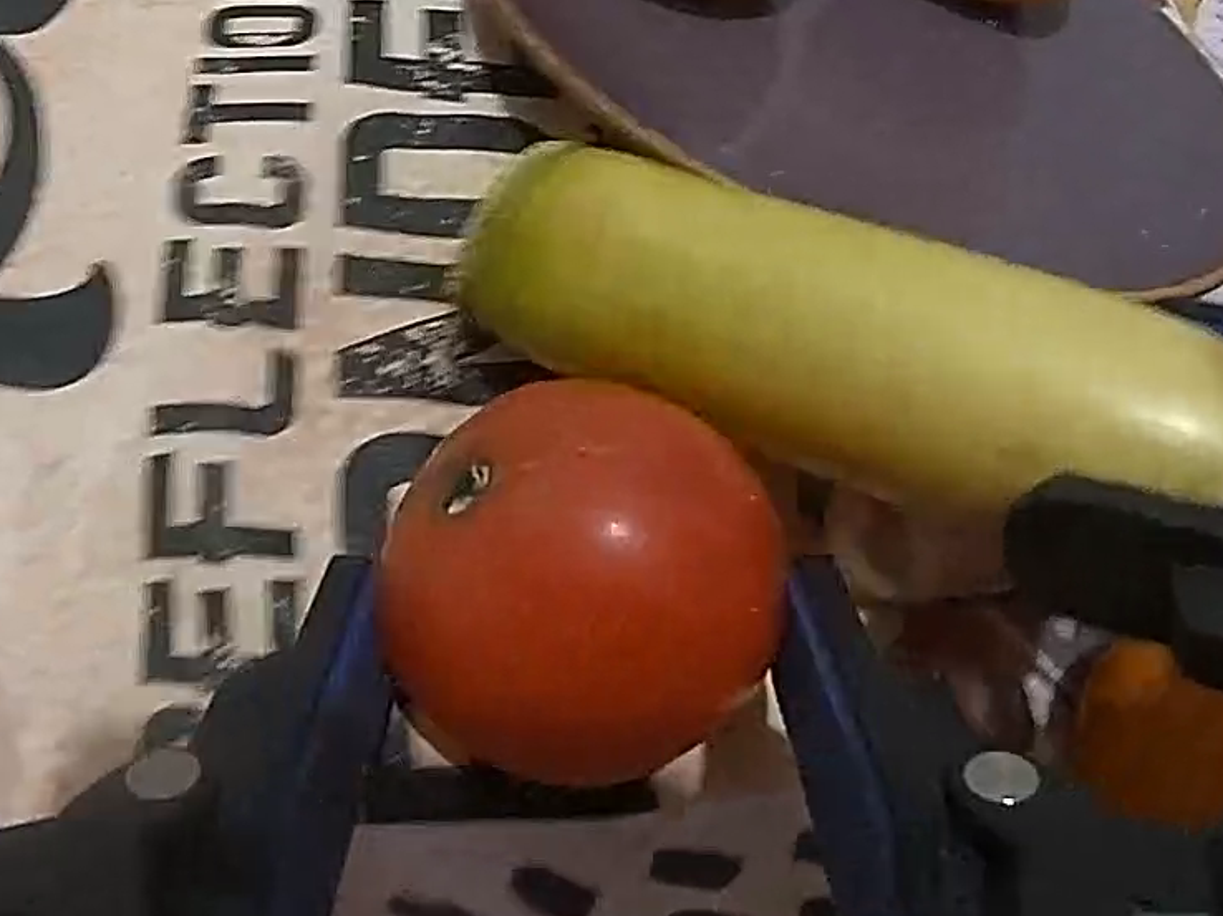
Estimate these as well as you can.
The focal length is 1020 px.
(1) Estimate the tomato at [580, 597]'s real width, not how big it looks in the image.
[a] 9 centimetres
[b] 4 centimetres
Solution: b
